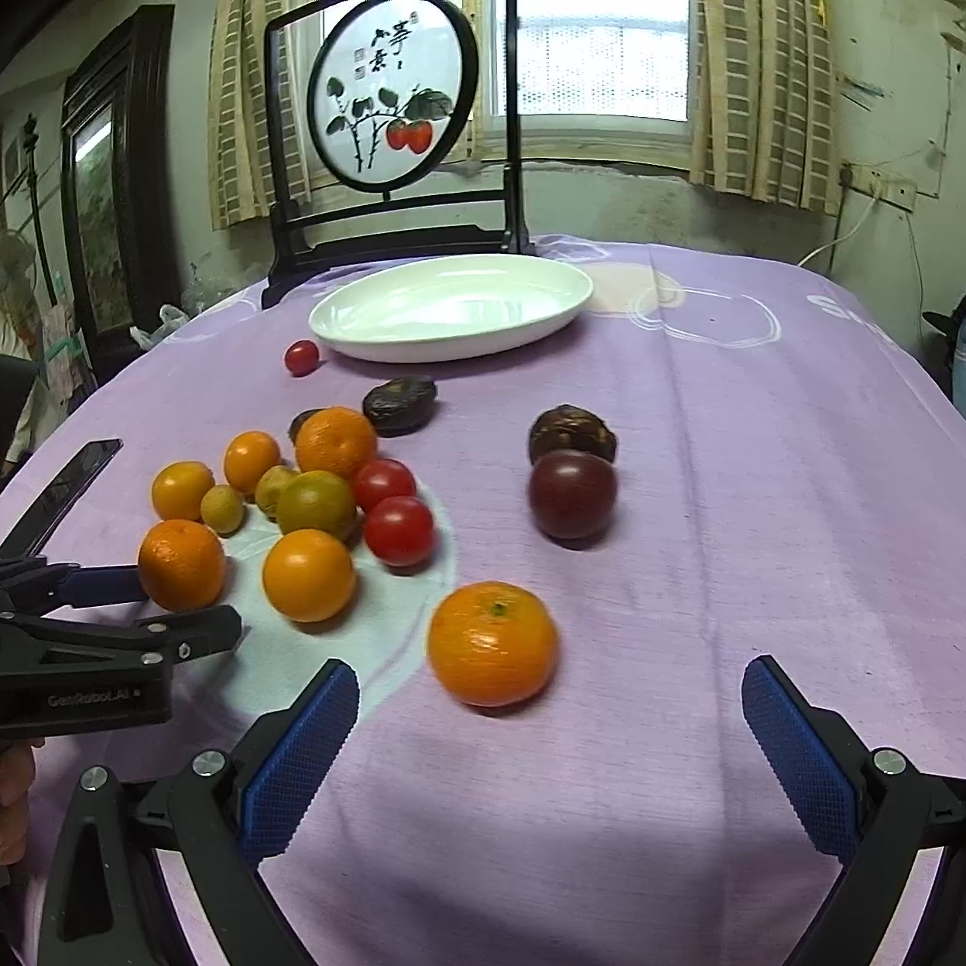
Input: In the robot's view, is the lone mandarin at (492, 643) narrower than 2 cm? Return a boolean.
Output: false
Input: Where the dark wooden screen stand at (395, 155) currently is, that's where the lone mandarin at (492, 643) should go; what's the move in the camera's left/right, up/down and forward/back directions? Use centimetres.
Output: 17.4 cm left / 49.0 cm up / 28.8 cm forward
